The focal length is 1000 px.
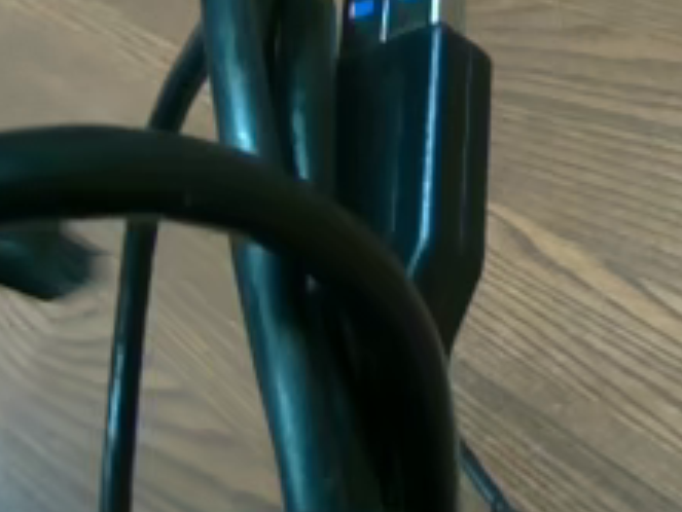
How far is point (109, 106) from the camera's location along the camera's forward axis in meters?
0.699

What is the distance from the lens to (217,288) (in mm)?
548

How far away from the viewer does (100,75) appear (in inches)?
28.60

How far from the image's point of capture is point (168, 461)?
1.630ft

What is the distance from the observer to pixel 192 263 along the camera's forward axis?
568 millimetres

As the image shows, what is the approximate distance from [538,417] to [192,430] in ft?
0.575

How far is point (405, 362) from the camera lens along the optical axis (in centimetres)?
8.6

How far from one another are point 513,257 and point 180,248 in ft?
0.672

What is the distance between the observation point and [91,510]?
0.503 meters

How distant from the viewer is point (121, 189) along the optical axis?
7.1 centimetres

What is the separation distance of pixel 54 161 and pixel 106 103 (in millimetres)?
657

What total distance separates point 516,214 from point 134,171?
0.420 m

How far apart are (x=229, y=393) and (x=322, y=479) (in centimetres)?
42.4

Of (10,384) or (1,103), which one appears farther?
(1,103)

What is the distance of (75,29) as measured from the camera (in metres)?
0.783

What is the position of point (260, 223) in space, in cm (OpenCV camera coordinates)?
(-0.6, -0.3, 7.8)

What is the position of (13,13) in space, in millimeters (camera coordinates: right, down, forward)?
(-268, -202, 847)

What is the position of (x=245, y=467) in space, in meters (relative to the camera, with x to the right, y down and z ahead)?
(-0.042, 0.096, 0.472)

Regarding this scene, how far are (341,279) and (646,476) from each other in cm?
32.8
